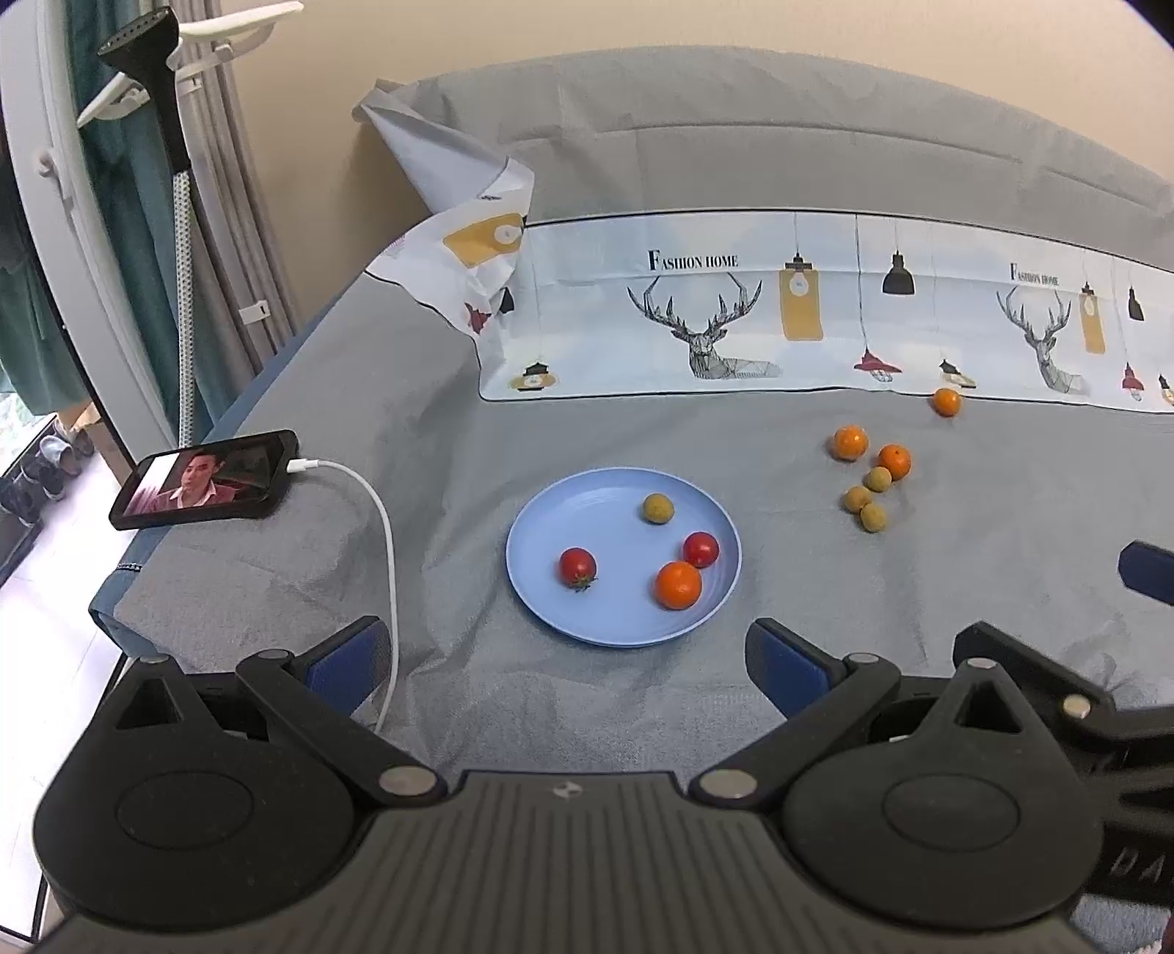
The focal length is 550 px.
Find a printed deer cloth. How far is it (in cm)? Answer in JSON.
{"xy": [808, 323], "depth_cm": 70.9}
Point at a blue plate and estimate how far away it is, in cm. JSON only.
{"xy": [609, 624], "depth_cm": 41.2}
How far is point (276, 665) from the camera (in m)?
0.09
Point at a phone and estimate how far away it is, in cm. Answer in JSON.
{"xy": [207, 480], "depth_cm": 31.7}
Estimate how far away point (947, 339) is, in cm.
67.3
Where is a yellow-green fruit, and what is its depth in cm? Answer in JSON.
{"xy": [658, 508], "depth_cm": 48.3}
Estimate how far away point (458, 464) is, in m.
0.55
